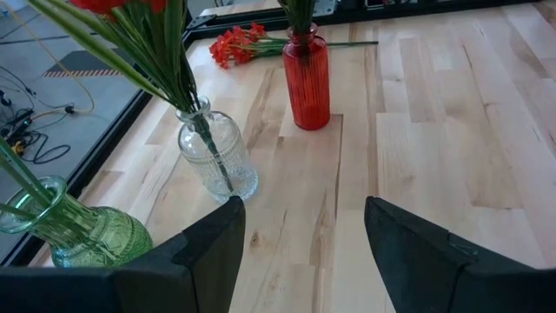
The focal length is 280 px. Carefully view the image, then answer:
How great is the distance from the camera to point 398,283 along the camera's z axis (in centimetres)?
8.2

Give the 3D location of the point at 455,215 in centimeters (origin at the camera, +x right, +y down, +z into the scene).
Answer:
(17.2, 5.5, 27.4)

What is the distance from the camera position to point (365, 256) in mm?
266

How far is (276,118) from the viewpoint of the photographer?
16.61 inches

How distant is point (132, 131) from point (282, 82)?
268mm

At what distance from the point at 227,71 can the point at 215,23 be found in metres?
0.22

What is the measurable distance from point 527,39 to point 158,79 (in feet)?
1.74

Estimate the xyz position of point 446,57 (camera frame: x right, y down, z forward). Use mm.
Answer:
(260, -159, 436)

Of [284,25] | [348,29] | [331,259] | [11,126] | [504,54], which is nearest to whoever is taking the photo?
[331,259]

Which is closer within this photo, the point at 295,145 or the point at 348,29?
the point at 295,145

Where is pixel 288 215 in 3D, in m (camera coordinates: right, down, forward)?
(0.009, 0.062, 0.311)

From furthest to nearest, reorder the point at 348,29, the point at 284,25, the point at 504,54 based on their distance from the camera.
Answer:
1. the point at 284,25
2. the point at 348,29
3. the point at 504,54

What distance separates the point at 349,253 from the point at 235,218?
0.21 meters

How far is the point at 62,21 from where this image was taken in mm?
159

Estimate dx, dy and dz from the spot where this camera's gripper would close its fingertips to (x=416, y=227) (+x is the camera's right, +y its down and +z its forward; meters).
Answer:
(0.028, 0.000, -0.031)

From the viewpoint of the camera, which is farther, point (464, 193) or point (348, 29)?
point (348, 29)

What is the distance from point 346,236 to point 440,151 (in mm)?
154

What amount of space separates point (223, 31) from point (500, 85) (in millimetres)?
537

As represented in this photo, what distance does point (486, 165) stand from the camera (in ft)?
0.99

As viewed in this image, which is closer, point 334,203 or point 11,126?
point 334,203

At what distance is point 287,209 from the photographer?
316 millimetres

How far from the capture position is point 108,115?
2184 millimetres

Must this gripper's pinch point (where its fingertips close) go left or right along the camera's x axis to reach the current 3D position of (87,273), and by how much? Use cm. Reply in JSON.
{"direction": "left", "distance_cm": 3.5}

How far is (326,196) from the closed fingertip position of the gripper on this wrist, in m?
0.21

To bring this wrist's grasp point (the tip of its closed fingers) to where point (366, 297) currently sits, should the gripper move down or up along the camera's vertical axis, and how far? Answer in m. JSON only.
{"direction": "down", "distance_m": 0.101}

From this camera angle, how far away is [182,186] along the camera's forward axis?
1.217 feet

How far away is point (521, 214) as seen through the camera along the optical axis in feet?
0.86
